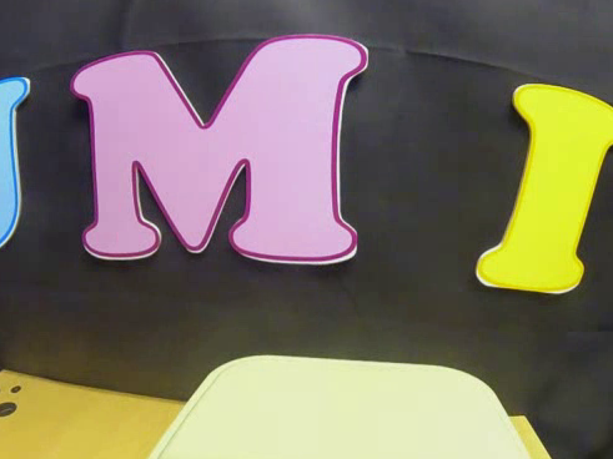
<question>How much farther off is the spot at pixel (1, 354) than the spot at pixel (73, 69)?</question>
<answer>That's about 22.4 cm.</answer>
<question>How much farther off is the spot at pixel (30, 308) than the spot at pixel (225, 23)?</question>
<answer>That's about 15.1 cm.</answer>
<question>How much farther off is the spot at pixel (152, 368) than the spot at pixel (505, 452)?</question>
<answer>That's about 41.1 cm.</answer>
